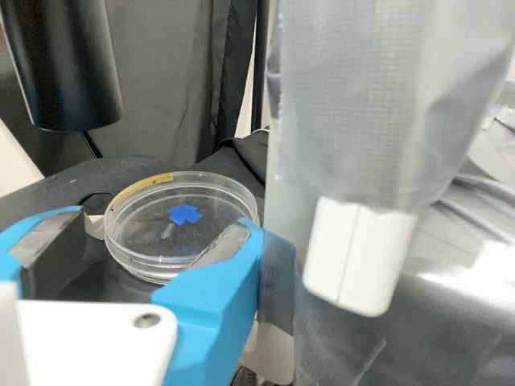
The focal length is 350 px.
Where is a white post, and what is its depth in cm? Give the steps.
Position in the image: (357, 256)
Opposite edges: (308, 248), (401, 267)
Size in the image = sqrt((401 - 308)^2 + (267 - 248)^2) = 95 px
Physical size: about 2.1 cm
Depth = focal length * physical size / size in the image = 350 * 2.1 / 95 = 7.7 cm
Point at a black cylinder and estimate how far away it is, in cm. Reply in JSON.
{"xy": [63, 72], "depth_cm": 16.3}
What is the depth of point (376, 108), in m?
0.068
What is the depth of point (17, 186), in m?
0.297
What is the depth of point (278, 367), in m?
0.154
